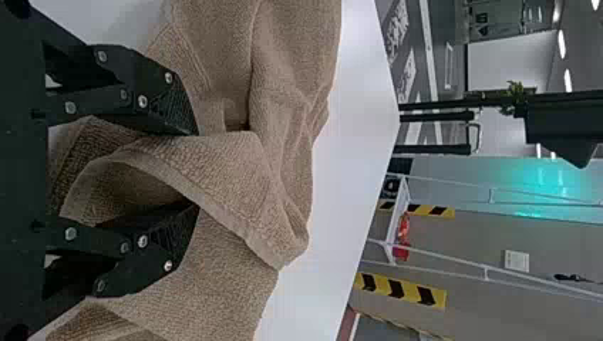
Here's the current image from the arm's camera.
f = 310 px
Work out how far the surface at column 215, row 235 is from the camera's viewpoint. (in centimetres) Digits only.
23
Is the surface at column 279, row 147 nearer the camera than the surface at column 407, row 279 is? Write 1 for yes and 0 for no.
1
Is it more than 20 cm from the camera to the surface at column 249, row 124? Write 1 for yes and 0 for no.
1
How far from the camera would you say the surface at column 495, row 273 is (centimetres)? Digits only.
187
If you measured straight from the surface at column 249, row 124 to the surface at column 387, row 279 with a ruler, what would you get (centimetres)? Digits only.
208
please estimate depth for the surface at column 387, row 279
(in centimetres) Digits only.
210
